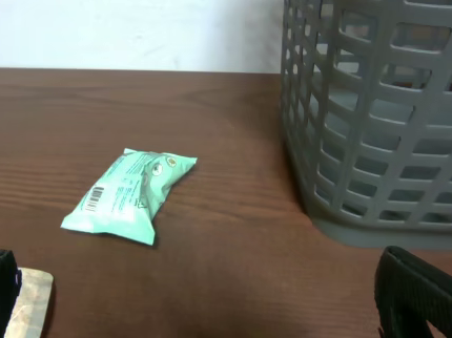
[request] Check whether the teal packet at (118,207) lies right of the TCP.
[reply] no
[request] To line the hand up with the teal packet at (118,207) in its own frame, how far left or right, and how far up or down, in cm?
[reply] 5.2 cm left, 10.1 cm down.
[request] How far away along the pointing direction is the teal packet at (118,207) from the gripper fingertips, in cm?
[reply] 17.1 cm forward.
